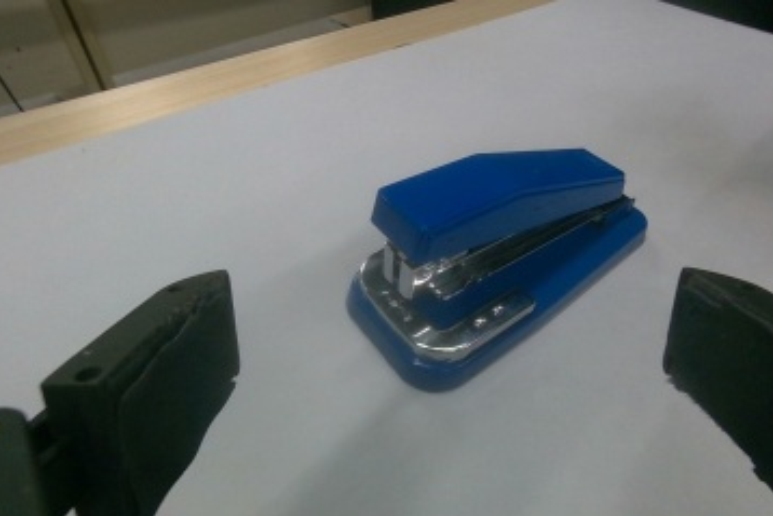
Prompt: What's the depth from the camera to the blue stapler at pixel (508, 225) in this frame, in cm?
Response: 15.1 centimetres

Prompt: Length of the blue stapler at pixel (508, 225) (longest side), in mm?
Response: 115 millimetres

